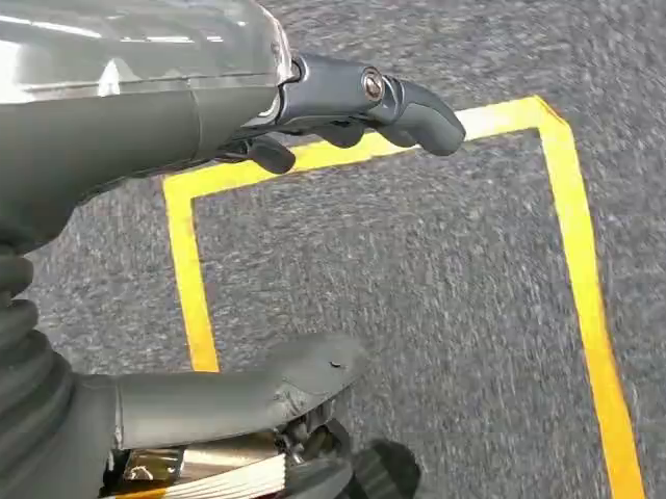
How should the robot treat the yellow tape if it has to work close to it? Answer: Avoid catching or dragging the fingertips on the tape, so that it doesn't peel up.
distance from camera to the floor at pixel <565, 208>? (in inches) No need to be exact. Answer in a sentence. Answer: The depth of the floor at pixel <565, 208> is 15 inches.
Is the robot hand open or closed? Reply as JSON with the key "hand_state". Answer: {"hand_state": "open"}
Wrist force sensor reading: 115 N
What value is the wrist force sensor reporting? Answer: 115 N
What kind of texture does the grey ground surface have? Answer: Flecked, carpet-like
